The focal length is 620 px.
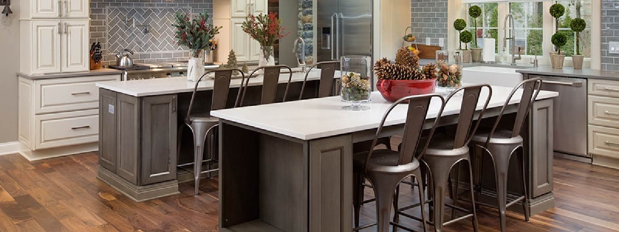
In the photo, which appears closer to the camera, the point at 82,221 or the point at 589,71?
the point at 82,221

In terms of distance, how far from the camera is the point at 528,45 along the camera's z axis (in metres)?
6.64

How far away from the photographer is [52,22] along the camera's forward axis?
226 inches

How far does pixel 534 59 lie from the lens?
257 inches

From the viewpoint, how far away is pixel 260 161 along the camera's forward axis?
136 inches

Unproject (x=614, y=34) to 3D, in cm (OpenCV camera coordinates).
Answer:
(280, -75, 567)

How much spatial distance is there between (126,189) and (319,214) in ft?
7.19

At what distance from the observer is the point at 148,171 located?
4.52 m

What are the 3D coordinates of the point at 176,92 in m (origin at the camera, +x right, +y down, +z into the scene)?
(-0.98, -0.18, 4.55)

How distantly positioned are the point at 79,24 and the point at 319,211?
3.97m

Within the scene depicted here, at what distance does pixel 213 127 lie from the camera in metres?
4.71

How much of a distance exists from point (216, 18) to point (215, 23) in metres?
0.07

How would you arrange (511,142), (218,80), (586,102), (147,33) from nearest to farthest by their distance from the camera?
(511,142)
(218,80)
(586,102)
(147,33)

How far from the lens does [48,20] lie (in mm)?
5719

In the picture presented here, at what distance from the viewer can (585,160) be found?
5.60 meters

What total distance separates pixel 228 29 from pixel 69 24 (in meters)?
2.02

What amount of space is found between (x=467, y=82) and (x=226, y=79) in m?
2.84

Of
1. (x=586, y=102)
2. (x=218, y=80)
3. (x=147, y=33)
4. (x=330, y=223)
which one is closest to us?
(x=330, y=223)

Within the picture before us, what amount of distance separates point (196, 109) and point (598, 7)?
3.79 m

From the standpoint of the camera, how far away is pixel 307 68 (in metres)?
7.28

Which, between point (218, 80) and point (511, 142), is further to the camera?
point (218, 80)

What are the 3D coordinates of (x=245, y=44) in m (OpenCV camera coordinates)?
(-0.78, -0.87, 7.48)

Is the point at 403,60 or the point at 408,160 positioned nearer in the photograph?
the point at 408,160
